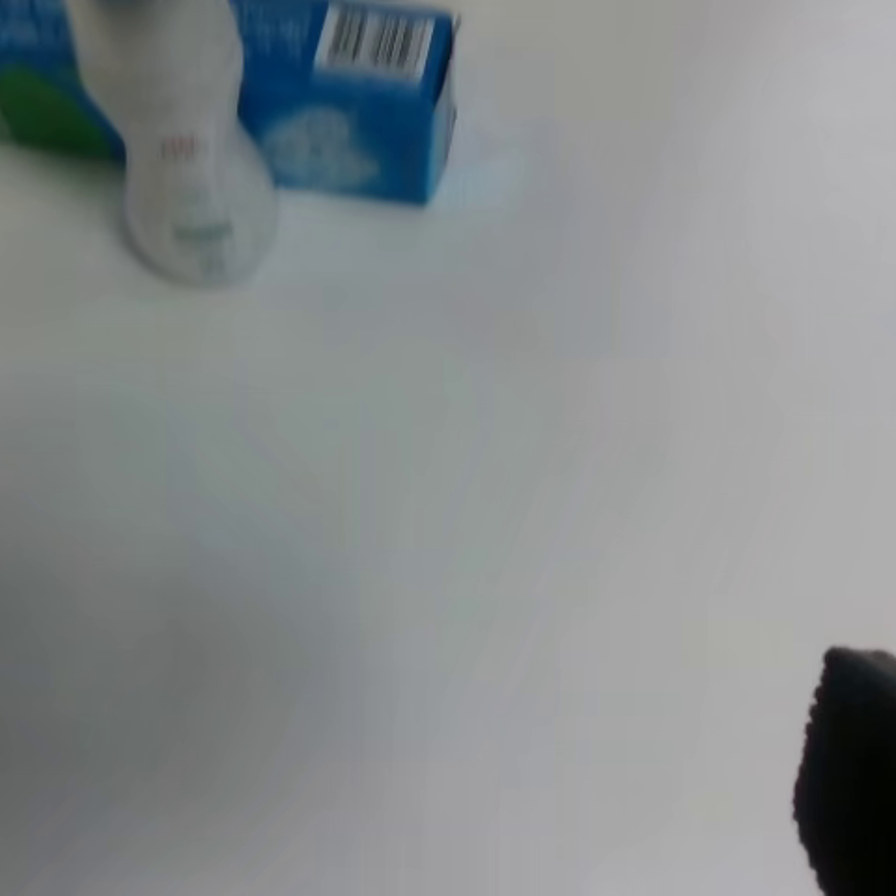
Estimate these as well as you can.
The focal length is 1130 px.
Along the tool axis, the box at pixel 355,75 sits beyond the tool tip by 29.1cm.
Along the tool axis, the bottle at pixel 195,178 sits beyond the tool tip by 26.2cm.
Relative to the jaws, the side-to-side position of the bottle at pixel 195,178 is 3.3cm left.
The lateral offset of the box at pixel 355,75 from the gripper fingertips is 1.8cm right.
